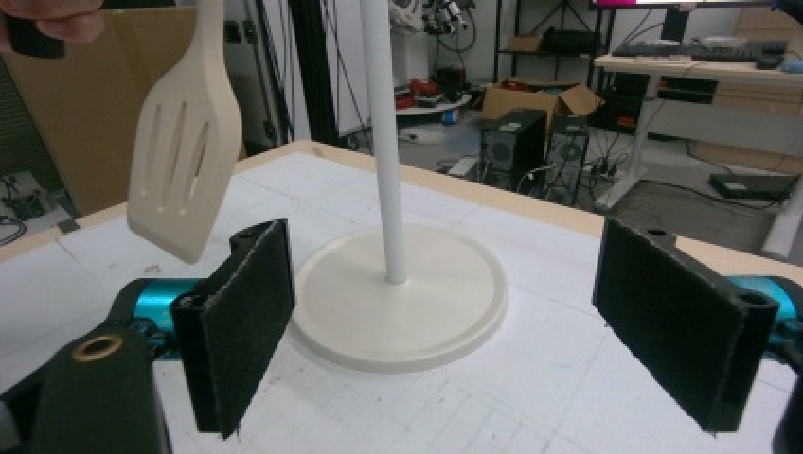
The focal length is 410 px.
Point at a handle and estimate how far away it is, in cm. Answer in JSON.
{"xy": [31, 42], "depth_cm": 23.2}
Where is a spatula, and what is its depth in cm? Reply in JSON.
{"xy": [190, 123], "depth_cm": 18.2}
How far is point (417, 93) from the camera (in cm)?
321.4
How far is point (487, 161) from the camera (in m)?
1.85
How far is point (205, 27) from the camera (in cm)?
17.9
